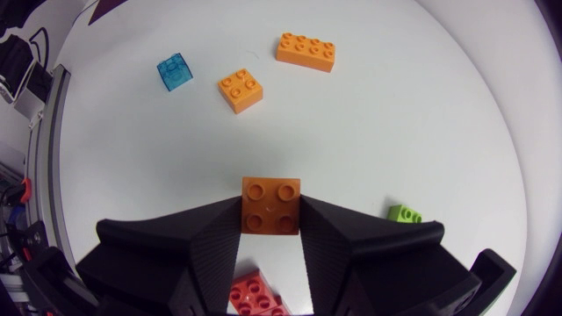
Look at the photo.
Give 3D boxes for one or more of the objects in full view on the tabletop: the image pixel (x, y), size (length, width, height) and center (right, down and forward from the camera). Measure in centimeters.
1. blue translucent toy brick: [174, 71], [3.4, 3.0, 2.0], [-11.6, -9.3, 18.3] cm

